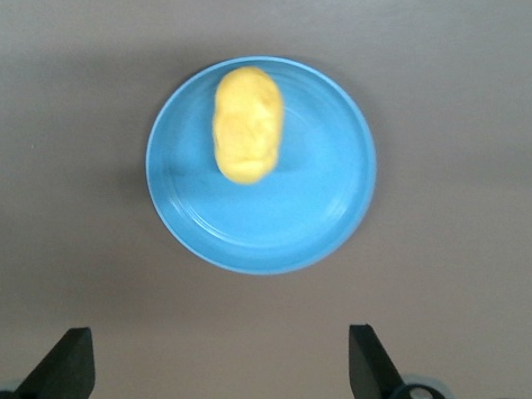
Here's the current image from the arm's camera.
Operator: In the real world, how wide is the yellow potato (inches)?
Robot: 2.1
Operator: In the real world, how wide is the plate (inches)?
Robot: 7.9
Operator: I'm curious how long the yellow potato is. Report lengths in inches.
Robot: 3.7
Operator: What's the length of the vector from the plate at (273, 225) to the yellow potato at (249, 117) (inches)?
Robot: 4.9
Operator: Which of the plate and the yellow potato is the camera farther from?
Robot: plate
